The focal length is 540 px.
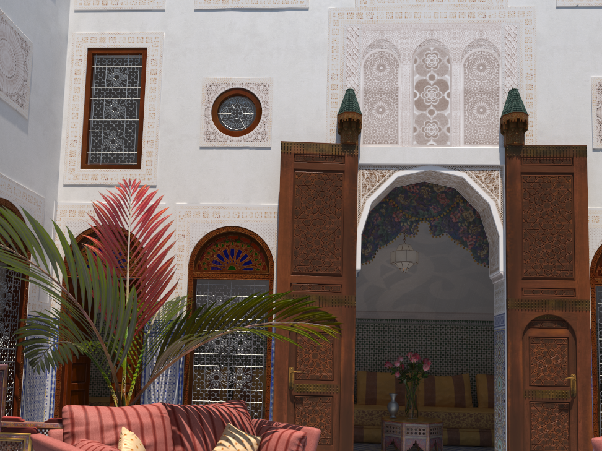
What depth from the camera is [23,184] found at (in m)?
3.82

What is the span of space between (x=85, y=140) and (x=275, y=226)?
164cm

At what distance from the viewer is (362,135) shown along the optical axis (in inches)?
167

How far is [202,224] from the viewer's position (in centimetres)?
415

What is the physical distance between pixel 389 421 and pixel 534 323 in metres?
1.54

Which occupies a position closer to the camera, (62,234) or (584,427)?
(62,234)

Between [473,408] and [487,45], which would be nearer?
[487,45]

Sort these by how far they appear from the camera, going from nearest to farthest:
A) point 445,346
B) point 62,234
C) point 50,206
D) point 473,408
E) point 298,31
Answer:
1. point 62,234
2. point 50,206
3. point 298,31
4. point 473,408
5. point 445,346

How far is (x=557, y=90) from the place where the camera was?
425 cm

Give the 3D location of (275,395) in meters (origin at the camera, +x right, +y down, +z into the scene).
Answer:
(-0.18, 1.19, 3.70)

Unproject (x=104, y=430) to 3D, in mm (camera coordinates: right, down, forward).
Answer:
(-951, 982, 2509)

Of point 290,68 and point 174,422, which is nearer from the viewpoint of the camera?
point 174,422

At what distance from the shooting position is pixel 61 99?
4429mm

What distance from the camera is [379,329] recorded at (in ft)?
20.1

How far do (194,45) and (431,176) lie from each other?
2107 mm

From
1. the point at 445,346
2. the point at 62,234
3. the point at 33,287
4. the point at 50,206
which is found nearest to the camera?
the point at 62,234

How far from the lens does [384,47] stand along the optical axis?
14.4 feet

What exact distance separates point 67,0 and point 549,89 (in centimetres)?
378

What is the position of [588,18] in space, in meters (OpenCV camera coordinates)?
(2.17, -1.54, 4.37)

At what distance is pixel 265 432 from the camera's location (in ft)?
9.55

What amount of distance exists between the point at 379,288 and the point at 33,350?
149 inches

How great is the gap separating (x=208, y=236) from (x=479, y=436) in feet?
11.0

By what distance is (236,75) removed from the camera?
443 cm
